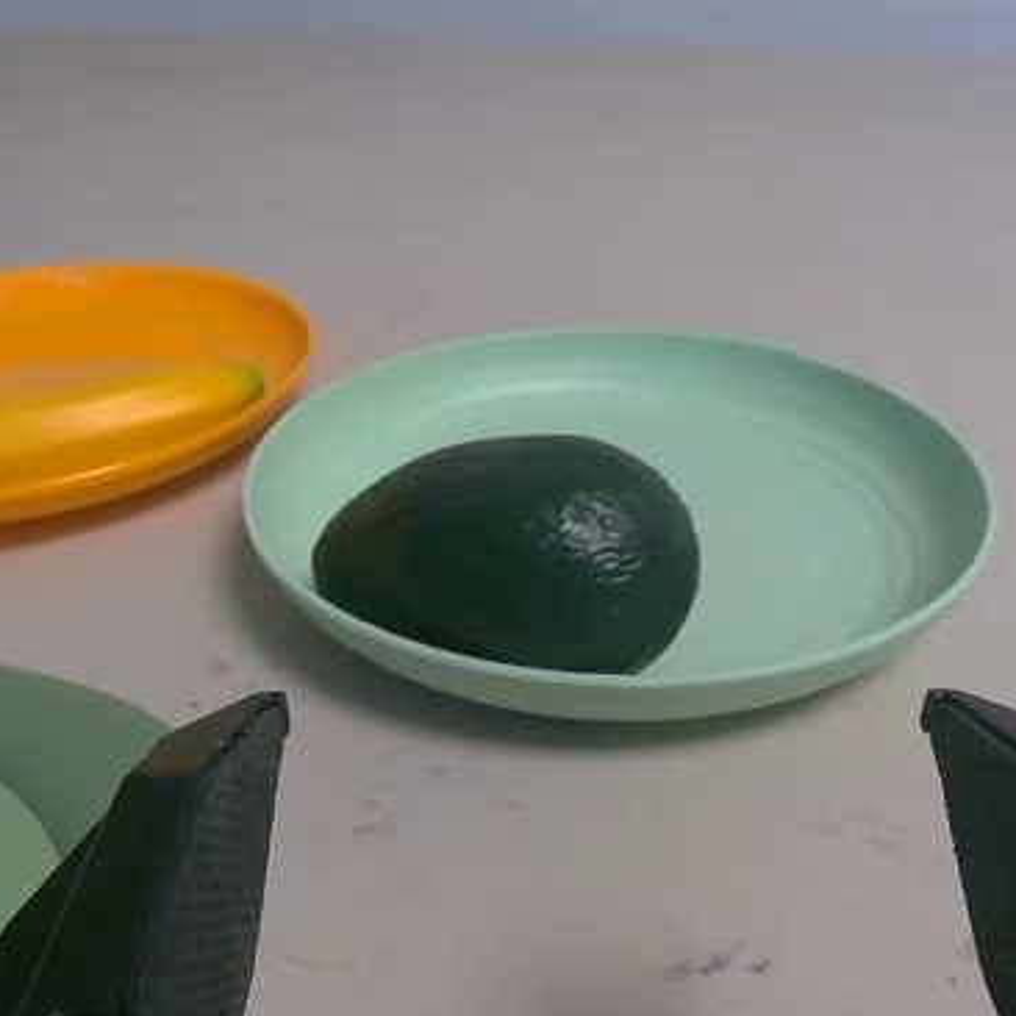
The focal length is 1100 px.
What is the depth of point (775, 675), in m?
0.228
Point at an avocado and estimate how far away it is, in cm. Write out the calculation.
Position in the image: (526, 548)
Edges: (329, 523), (698, 569)
Size in pixels = √((698 - 329)² + (569 - 523)²) = 372 px
True size ≈ 8.5 cm
Depth = focal length · true size / size in pixels = 1100 · 8.5 / 372 = 25.1 cm
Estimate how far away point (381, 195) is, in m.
0.578
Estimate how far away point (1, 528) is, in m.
0.320
